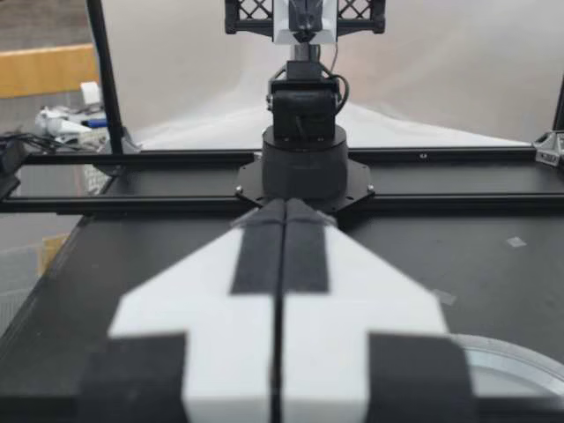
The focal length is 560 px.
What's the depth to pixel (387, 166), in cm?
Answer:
It's 93.2 cm away.
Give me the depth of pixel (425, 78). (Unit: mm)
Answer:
Approximately 1005 mm.
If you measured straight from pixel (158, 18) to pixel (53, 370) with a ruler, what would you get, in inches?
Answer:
They're about 23.3 in apart.
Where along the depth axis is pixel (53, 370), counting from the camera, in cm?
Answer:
It's 53.4 cm away.
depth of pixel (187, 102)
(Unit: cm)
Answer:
About 99.1 cm from the camera.
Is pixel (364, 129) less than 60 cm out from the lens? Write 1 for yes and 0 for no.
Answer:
0
